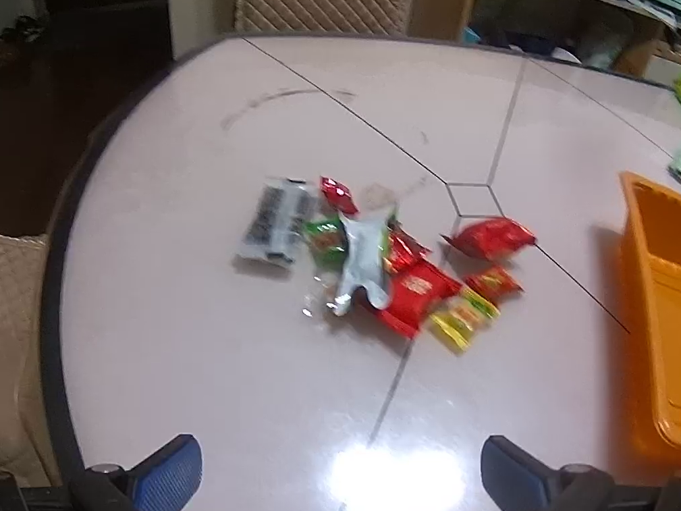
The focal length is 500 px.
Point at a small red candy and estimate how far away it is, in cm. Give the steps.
Pixel: (495, 238)
Edges: (482, 221), (499, 261)
Apparent size = sqrt((499 - 482)**2 + (261 - 221)**2) = 43 px
Actual size ~ 3.5 cm
Depth = focal length * actual size / apparent size = 500 * 3.5 / 43 = 40.7 cm
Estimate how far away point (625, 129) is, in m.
0.60
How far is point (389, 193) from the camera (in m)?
0.45
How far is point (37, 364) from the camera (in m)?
0.32
